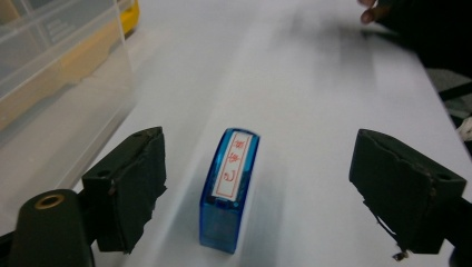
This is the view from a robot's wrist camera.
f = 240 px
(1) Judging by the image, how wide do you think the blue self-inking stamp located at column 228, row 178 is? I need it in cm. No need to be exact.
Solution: 2 cm.
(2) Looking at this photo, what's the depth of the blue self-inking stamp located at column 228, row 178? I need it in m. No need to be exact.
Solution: 0.11 m.
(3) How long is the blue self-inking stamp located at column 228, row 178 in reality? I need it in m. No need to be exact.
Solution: 0.07 m.
